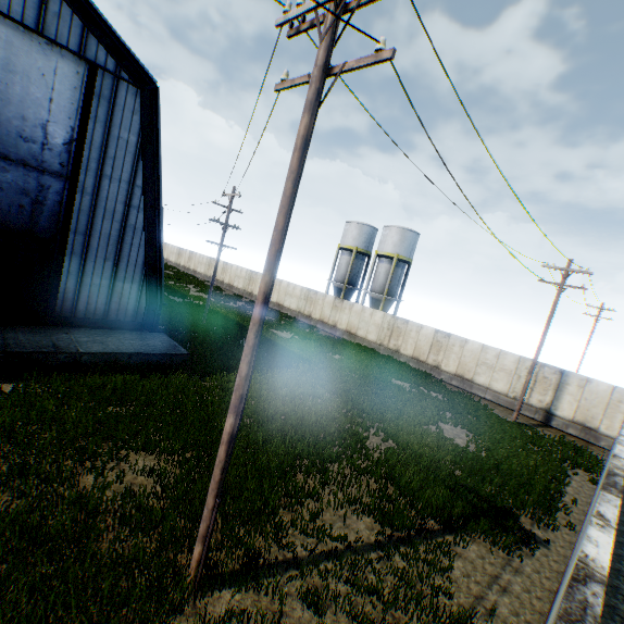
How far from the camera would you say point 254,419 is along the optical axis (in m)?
12.3

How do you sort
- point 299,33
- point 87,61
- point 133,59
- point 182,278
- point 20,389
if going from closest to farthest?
point 299,33
point 20,389
point 87,61
point 133,59
point 182,278

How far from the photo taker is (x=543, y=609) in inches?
298

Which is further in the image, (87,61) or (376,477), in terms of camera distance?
(87,61)

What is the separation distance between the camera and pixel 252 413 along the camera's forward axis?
12.4 m

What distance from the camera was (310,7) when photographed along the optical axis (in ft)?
16.5

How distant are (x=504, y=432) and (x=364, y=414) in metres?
8.99

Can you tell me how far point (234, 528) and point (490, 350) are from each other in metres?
23.1

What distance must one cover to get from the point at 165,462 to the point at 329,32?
9.63 meters

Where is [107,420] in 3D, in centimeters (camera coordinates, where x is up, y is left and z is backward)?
(-306, 580, -967)

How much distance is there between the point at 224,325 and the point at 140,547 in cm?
1979

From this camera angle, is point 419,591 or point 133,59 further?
point 133,59

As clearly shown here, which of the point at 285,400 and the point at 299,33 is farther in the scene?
the point at 285,400

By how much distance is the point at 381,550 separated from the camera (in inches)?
311

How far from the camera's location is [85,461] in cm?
794

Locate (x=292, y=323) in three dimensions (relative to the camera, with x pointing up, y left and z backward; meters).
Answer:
(-1.12, 1.88, -33.61)

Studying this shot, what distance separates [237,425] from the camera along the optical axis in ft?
18.3

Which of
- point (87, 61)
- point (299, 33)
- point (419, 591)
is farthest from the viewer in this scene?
point (87, 61)

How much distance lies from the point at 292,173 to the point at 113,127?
13475 mm

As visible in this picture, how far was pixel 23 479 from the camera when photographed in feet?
21.2

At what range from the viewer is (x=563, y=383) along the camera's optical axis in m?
22.2

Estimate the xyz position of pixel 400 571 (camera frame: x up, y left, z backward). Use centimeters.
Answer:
(-550, -187, -741)

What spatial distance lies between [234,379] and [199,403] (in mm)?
2606
